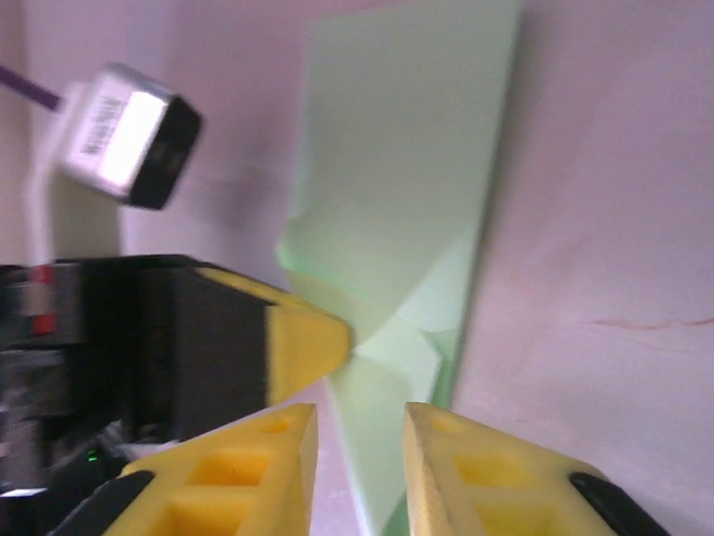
Looking at this wrist-camera photo, should the end effector go up or down to be pointed right at the green paper at (405, 89)?
up
To center the gripper on the green paper at (405, 89), go left or right?
right
How far must the end effector move forward until its tips are level with the green paper at (405, 89)? Use cm. A rough figure will do. Number only.
9
